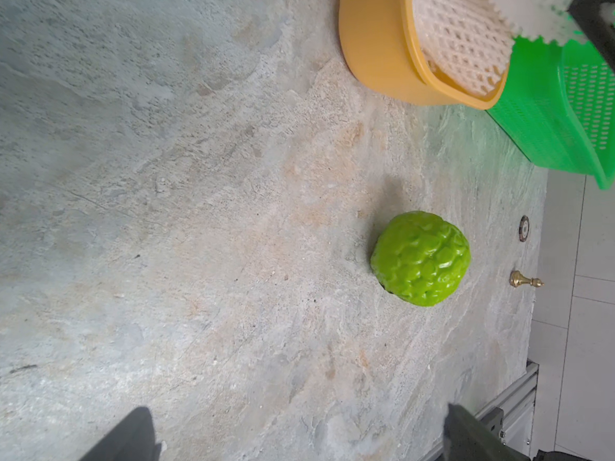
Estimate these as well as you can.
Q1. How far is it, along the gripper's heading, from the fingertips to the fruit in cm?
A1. Estimated 15.6 centimeters.

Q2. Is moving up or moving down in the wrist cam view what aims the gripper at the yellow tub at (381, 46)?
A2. Up from the camera's view.

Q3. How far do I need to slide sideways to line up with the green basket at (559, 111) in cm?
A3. 23.8 centimeters right to line up with the green basket.

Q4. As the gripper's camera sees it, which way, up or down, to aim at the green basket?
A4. Direction: up.

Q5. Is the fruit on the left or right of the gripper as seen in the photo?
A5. The answer is right.

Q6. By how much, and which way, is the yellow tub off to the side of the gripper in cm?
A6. It's 5.0 centimeters right.

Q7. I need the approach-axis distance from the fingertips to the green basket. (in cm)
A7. Around 26.8 centimeters forward.

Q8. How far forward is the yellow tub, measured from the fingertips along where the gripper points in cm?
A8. 18.1 centimeters forward.

